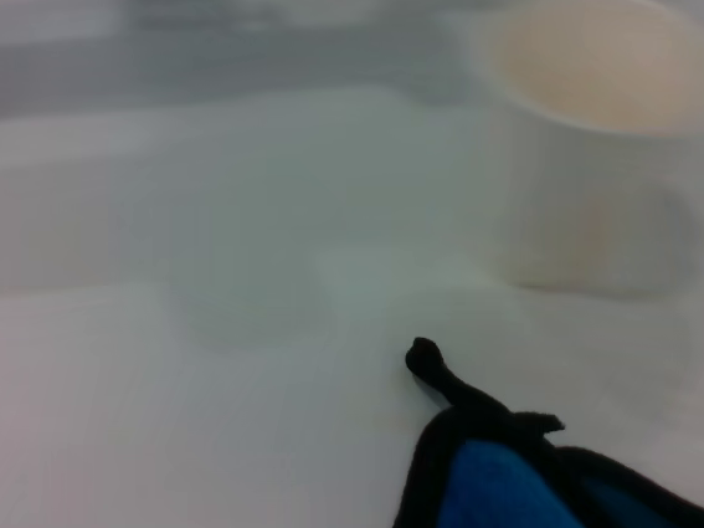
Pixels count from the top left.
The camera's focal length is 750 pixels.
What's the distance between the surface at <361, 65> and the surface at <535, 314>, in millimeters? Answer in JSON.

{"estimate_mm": 140}

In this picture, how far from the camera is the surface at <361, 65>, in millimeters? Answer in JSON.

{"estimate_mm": 321}

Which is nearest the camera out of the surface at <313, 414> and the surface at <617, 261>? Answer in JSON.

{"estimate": "surface at <313, 414>"}

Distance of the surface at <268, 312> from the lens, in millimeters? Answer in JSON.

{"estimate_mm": 237}

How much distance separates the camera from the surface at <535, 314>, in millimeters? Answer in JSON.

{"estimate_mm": 240}

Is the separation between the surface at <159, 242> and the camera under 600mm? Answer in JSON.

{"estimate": true}

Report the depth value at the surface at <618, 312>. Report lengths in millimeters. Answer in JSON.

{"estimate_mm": 242}

